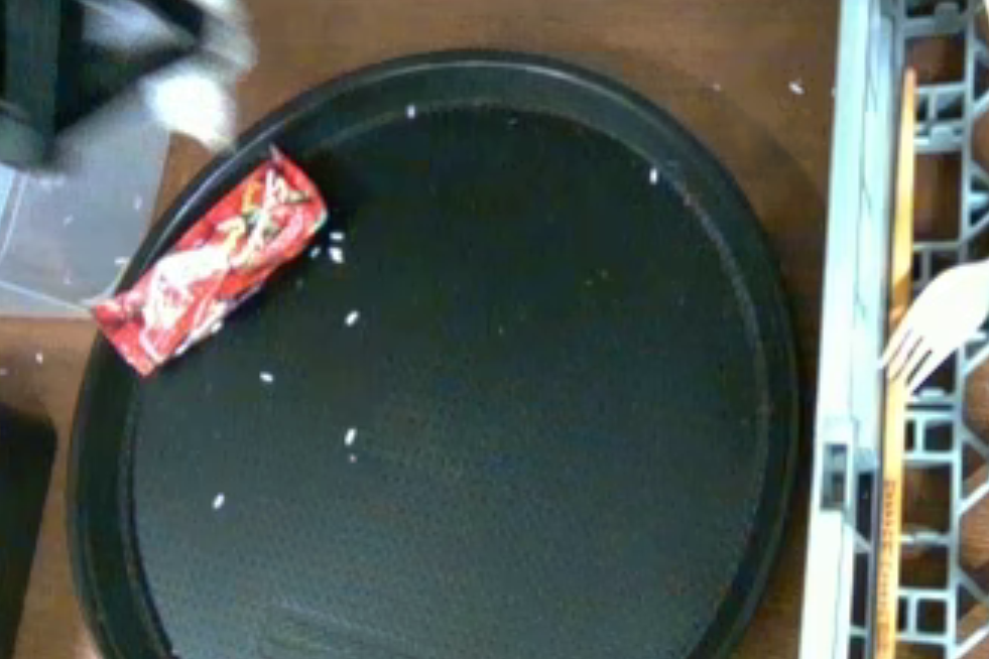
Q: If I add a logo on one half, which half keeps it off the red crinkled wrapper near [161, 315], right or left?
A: right
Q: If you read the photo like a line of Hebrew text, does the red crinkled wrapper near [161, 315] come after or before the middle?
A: after
